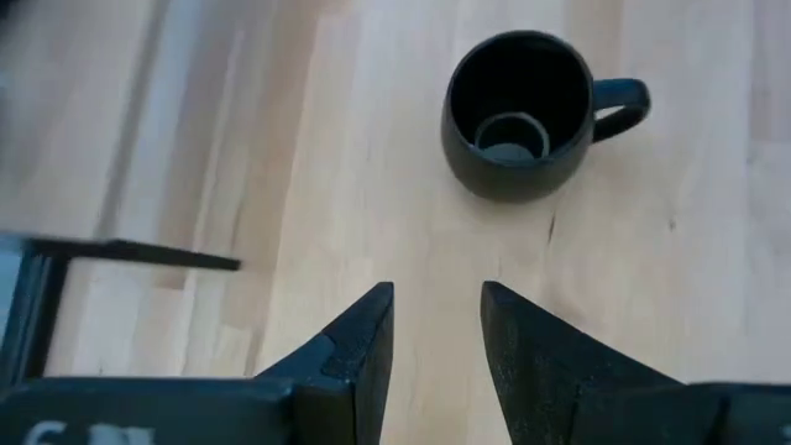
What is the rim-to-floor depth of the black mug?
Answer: 88 mm
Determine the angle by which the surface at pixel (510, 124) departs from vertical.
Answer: 45°
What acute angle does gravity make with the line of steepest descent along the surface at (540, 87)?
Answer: 15°
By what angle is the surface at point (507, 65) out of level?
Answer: 76°
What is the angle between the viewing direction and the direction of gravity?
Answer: 15°
